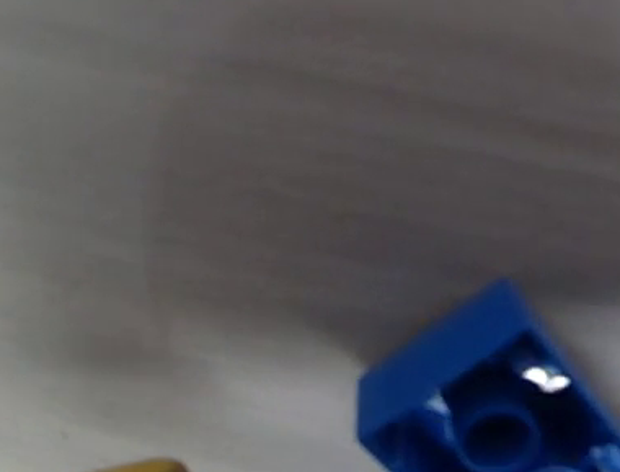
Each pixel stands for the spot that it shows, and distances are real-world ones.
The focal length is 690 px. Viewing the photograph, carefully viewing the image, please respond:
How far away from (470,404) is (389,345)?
0.023m

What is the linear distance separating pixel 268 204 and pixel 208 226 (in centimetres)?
1.1

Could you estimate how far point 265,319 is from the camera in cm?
11.8

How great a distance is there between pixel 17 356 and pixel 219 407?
4.4cm

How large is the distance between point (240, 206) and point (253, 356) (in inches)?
1.09

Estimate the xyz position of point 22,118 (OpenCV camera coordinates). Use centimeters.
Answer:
(-5.3, -1.9, 11.2)

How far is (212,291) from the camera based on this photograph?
0.118 metres

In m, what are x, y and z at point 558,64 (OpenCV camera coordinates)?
(0.039, -0.027, 0.100)

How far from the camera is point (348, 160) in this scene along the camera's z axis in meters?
0.108

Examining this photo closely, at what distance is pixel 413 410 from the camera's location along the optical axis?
102 millimetres

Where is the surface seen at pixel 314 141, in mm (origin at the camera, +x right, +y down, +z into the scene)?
(1, -15, 108)

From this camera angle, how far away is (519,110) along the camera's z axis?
103mm

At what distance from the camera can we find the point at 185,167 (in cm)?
11.1

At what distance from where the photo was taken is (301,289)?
0.116 m

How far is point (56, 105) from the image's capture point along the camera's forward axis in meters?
0.111

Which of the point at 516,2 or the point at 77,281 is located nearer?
the point at 516,2

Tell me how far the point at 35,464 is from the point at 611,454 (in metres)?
0.119

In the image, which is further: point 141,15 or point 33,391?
point 33,391

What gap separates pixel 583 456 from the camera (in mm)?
102

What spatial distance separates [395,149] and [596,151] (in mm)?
33

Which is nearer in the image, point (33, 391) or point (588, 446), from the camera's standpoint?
point (588, 446)
